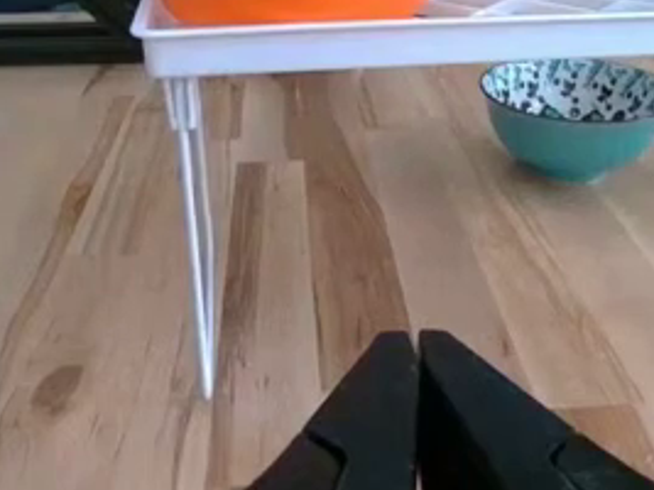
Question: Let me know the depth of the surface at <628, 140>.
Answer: Estimated at 45.9 cm.

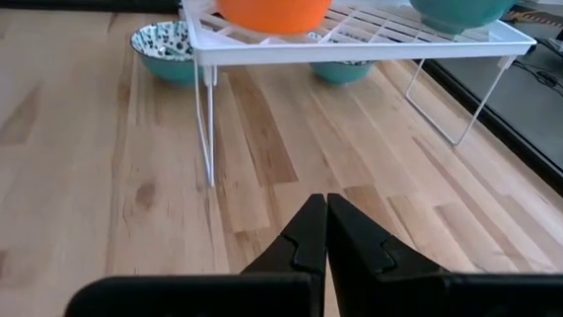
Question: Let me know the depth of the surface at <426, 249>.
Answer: Estimated at 30.5 cm.

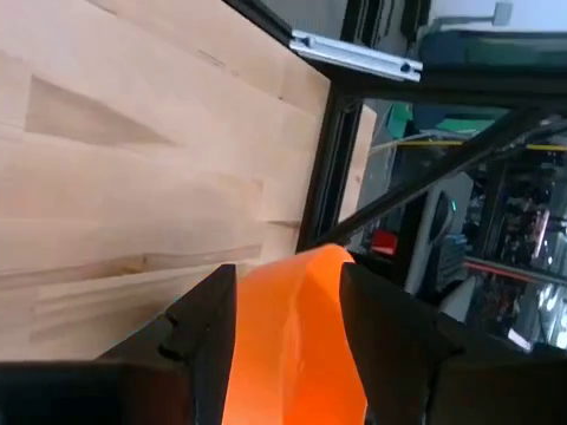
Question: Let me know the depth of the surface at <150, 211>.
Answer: Estimated at 29.6 cm.

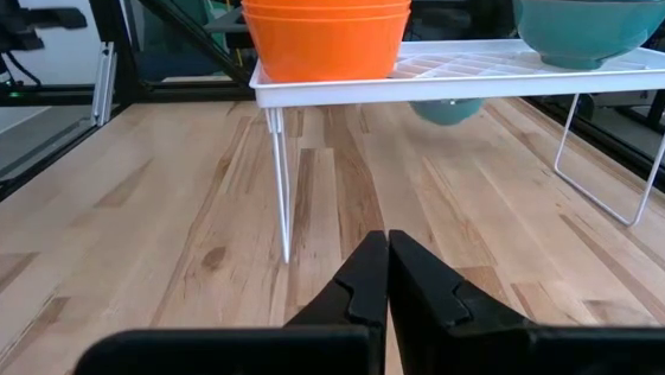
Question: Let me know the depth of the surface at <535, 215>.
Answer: Estimated at 38.0 cm.

